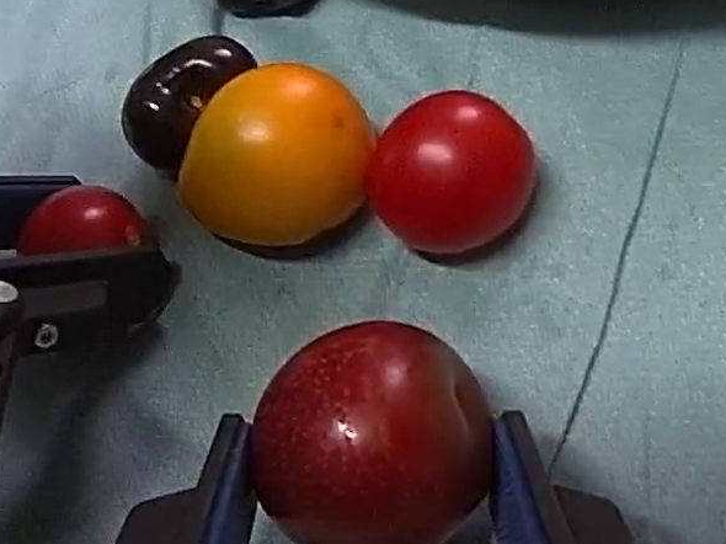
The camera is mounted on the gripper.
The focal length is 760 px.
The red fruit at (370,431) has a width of 4 cm.
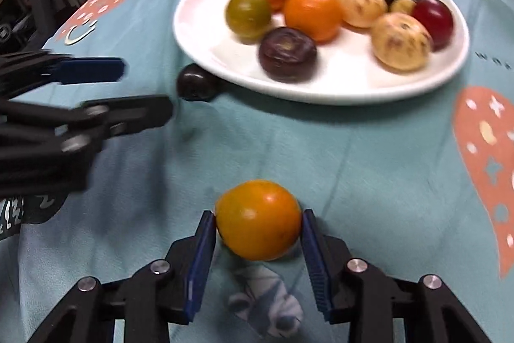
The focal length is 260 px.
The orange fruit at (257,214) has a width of 4 cm.
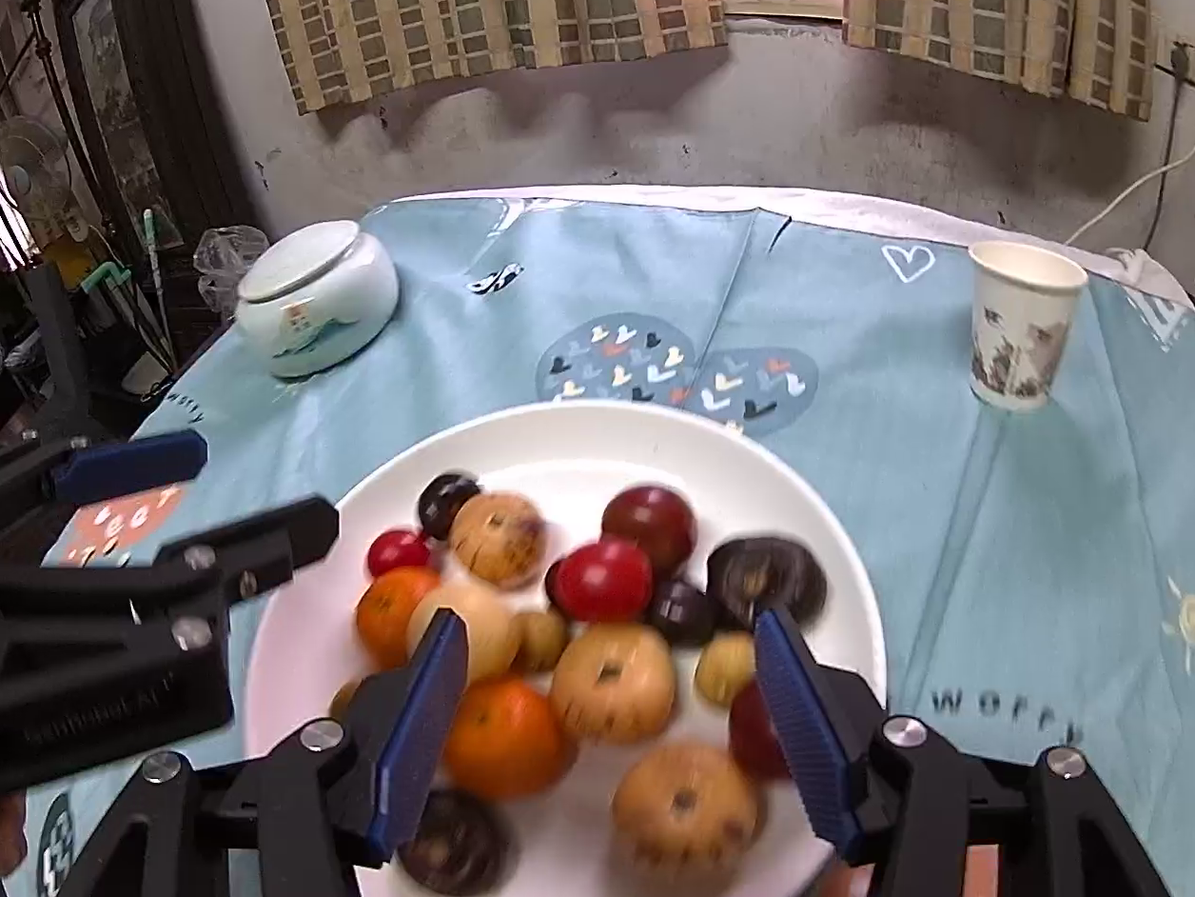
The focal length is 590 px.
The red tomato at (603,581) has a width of 3 cm.
